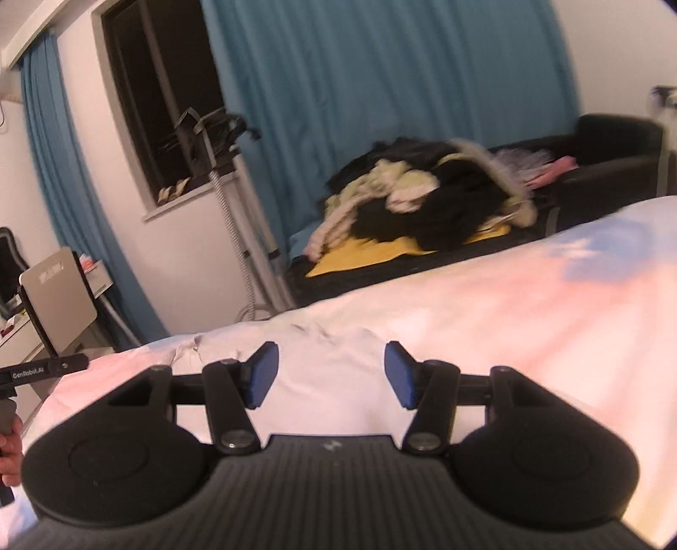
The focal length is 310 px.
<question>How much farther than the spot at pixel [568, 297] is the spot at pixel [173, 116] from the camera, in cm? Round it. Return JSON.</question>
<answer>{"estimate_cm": 106}</answer>
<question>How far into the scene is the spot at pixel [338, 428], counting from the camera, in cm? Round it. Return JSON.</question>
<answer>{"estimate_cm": 27}</answer>
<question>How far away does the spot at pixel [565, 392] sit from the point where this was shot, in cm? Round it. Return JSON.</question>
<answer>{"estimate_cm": 21}</answer>
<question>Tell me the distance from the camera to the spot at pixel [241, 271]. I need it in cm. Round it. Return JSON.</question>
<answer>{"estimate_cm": 161}</answer>
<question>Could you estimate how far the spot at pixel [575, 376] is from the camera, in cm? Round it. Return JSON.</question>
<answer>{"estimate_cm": 21}</answer>
